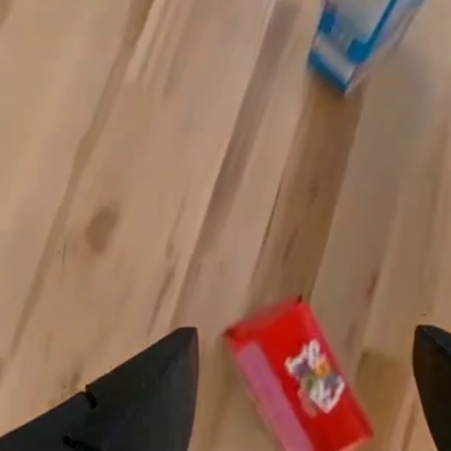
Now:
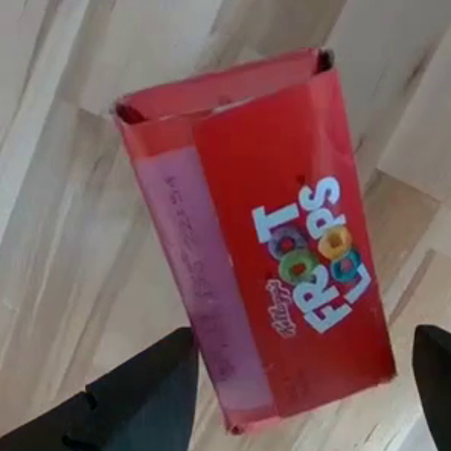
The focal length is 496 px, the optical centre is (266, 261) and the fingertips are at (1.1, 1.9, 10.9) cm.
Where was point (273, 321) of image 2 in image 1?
[305, 410]
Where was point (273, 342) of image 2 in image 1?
[307, 420]
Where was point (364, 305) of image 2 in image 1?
[345, 396]
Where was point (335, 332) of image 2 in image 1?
[334, 411]
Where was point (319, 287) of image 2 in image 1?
[321, 389]
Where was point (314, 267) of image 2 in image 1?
[316, 380]
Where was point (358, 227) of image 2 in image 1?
[333, 361]
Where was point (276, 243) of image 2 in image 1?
[297, 373]
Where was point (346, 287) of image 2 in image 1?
[333, 388]
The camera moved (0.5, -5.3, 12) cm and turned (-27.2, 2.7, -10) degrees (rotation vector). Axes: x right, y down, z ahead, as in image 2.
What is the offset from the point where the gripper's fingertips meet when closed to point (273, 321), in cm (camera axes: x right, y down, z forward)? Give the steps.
Match in image 1: (305, 410)
Lens distortion: small
Without the rotation = (305, 410) rotated by (27.2, -2.7, 10) degrees = (275, 173)
Disparity in y = 173 − 321 = -148 px
Pixels from centre = 173 − 261 = -88 px
Depth = (focal length × move down − pixels from centre × move ahead) ÷ disparity = (496 × (-5.3) − (-88) × 12) ÷ (-148) = (-2628.8 − (-1056)) ÷ (-148) = -1572.8 ÷ (-148) = 10.6 cm
Right of the camera = (x − centre x) × depth ÷ focal length = (273 − 266) × 10.6 ÷ 496 = 0.1 cm
Down from the camera = (y − centre y) × depth ÷ focal length = (321 − 261) × 10.6 ÷ 496 = 1.3 cm
Offset = (right, down, depth) − fingertips = (0.1, 1.3, 10.6) − (1.1, 1.9, 10.9) = (-1.0, -0.6, -0.3) cm
If I closed now, would that point be between the fingertips? yes
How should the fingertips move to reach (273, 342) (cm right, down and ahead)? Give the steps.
Match in image 1: (307, 420)
Lens distortion: small
Without the rotation = (307, 420) rotated by (27.2, -2.7, 10) degrees = (275, 182)
Disparity in y = 182 − 342 = -160 px
Pixels from centre = 182 − 261 = -79 px
Depth = (focal length × move down − pixels from centre × move ahead) ÷ disparity = (496 × (-5.3) − (-79) × 12) ÷ (-160) = (-2628.8 − (-948)) ÷ (-160) = -1680.8 ÷ (-160) = 10.5 cm
Right of the camera = (x − centre x) × depth ÷ focal length = (273 − 266) × 10.5 ÷ 496 = 0.1 cm
Down from the camera = (y − centre y) × depth ÷ focal length = (342 − 261) × 10.5 ÷ 496 = 1.7 cm
Offset = (right, down, depth) − fingertips = (0.1, 1.7, 10.5) − (1.1, 1.9, 10.9) = (-1.0, -0.2, -0.4) cm
If I closed now, would that point be between the fingertips? yes
